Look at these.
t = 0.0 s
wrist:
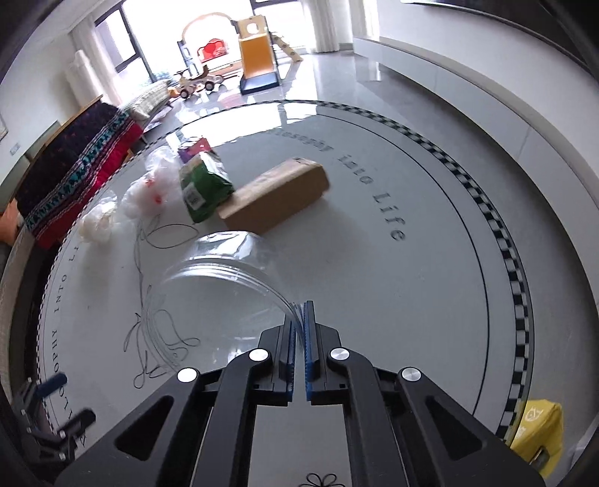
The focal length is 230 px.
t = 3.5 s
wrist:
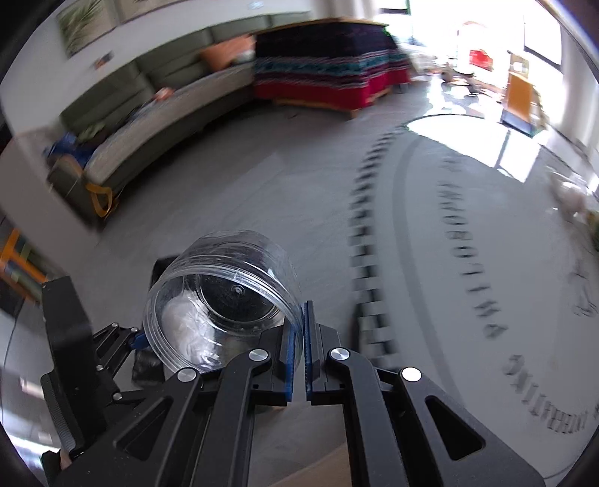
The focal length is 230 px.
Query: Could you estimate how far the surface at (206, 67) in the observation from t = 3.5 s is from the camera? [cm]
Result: Roughly 135.6 centimeters.
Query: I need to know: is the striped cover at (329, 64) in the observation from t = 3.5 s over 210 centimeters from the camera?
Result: No.
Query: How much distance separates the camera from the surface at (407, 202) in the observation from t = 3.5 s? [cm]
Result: Roughly 23.9 centimeters.
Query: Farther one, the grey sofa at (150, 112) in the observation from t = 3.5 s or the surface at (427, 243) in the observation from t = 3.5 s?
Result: The grey sofa at (150, 112) in the observation from t = 3.5 s.
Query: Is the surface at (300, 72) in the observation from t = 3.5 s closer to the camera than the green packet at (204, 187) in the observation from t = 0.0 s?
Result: No.
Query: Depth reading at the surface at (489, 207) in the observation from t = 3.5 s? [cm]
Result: Roughly 21.6 centimeters.
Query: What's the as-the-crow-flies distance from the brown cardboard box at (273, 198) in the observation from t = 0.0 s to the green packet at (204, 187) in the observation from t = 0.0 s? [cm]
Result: Roughly 7.0 centimeters.
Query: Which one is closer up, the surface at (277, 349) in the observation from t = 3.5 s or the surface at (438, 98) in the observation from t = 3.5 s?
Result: The surface at (277, 349) in the observation from t = 3.5 s.
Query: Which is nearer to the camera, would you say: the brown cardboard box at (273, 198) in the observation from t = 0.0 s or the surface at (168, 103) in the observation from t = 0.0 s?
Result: The brown cardboard box at (273, 198) in the observation from t = 0.0 s.
